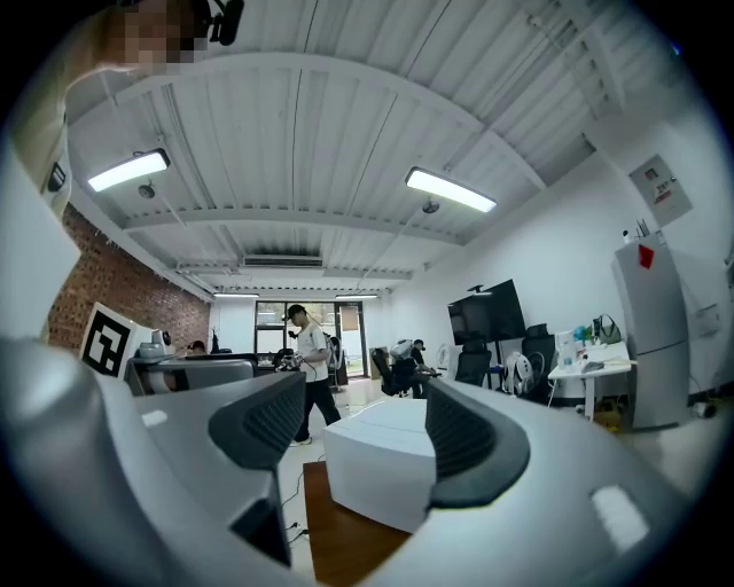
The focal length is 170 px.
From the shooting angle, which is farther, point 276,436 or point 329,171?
point 329,171

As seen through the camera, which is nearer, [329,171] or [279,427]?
[279,427]

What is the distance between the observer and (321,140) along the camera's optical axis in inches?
61.84

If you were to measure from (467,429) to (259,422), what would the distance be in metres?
0.082

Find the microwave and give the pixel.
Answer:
(385, 463)

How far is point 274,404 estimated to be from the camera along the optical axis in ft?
0.195

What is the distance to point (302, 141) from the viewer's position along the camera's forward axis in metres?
1.549

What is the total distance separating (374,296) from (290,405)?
5184mm

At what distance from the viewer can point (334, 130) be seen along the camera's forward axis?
4.836 ft

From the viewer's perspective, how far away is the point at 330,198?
7.932 feet

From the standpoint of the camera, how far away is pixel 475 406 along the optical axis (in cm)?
5.6

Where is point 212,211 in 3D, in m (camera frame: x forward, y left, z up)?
(2.076, 2.465, 1.255)

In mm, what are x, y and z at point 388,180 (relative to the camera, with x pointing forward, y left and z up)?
(2163, -294, 1522)

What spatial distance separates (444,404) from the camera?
0.070 metres

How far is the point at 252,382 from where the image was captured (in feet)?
0.201

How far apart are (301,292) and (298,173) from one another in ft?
11.504

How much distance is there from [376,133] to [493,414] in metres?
2.328
